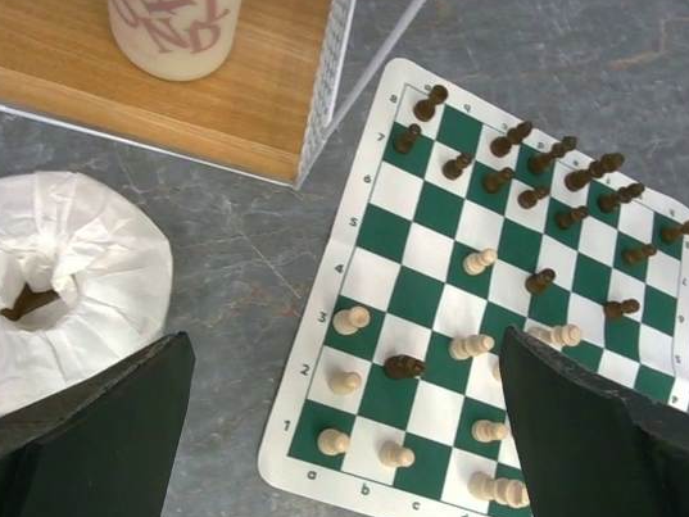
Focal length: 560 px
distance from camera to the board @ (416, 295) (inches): 16
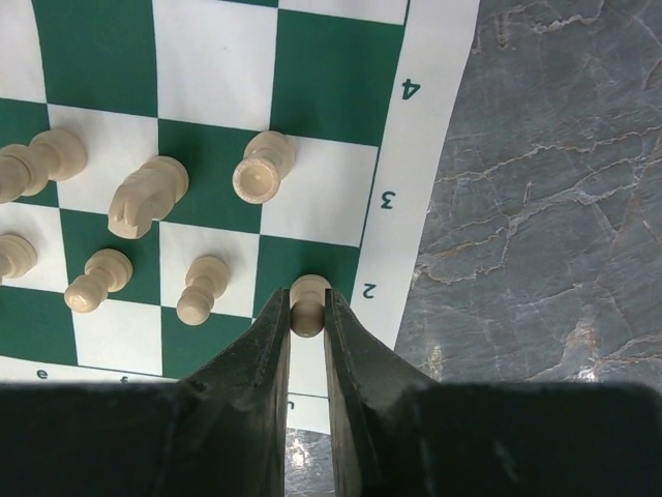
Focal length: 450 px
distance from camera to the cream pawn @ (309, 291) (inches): 6
